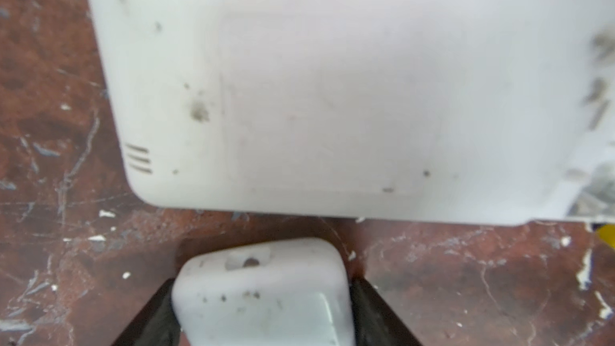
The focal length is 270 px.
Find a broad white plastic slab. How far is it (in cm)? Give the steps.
Location: (262, 307)
Opposite edges: (183, 330), (351, 307)
Apparent size = √((351 − 183)² + (330 − 307)²) = 170 px
Real size ≈ 5.3 cm
Distance = focal length × real size ÷ apparent size = 270 × 5.3 ÷ 170 = 8.4 cm
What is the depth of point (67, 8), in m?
0.063
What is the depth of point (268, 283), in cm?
7.7
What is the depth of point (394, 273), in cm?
9.1
